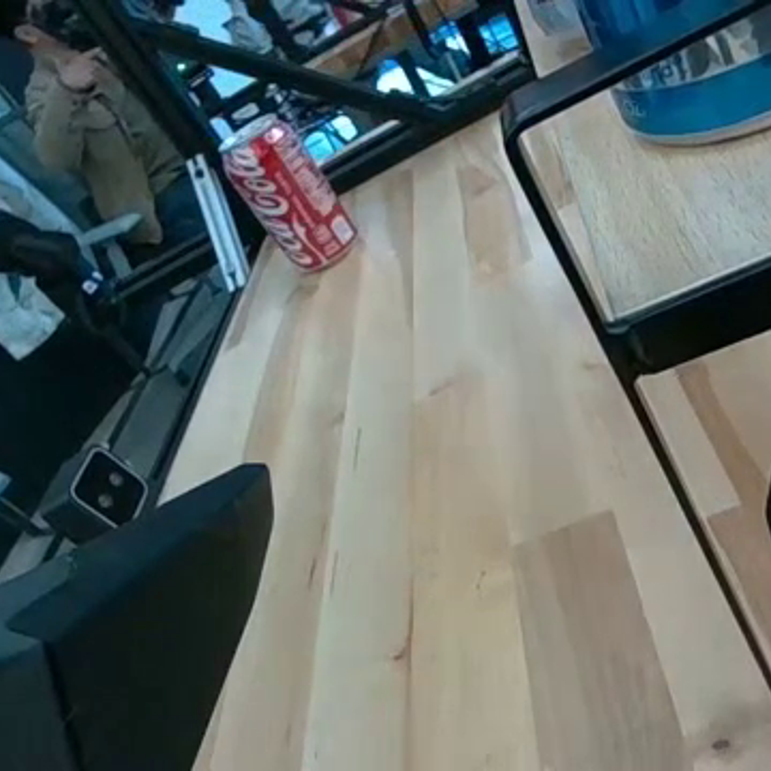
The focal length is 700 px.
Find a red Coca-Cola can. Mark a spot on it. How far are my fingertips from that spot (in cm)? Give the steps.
Where the fingertips would meet: at (537, 506), depth ≈ 10.9 cm
Red Coca-Cola can: at (273, 172), depth ≈ 55.4 cm
Ahead = object depth - fingertip depth = 55.4 - 10.9 = 44.5 cm
Right of the fingertips ≈ -16.8 cm
Down from the fingertips ≈ -19.1 cm
Total distance = sqrt(ahead^2 + right^2 + down^2) = sqrt(44.5^2 + (-16.8)^2 + (-19.1)^2) = 51.3 cm
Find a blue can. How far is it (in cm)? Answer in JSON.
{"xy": [750, 78], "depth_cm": 11.9}
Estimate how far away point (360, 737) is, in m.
0.255
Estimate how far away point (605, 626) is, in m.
0.242
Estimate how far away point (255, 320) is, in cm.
60.9
